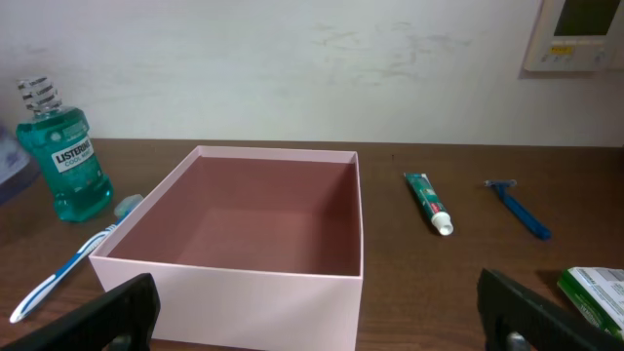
If the camera were pointing due north, would the toothpaste tube at (x=439, y=215) be east or west of the mouthwash at (x=53, y=136)?
Answer: east
Taking the top-left corner as the origin, which would have the minimum y pixel coordinate, the mouthwash at (x=53, y=136) or the toothpaste tube at (x=439, y=215)?
Answer: the mouthwash
If this photo were mirrored left-to-right, would the mouthwash at (x=53, y=136) then appear to the right of the toothpaste tube at (x=439, y=215)?
Answer: yes
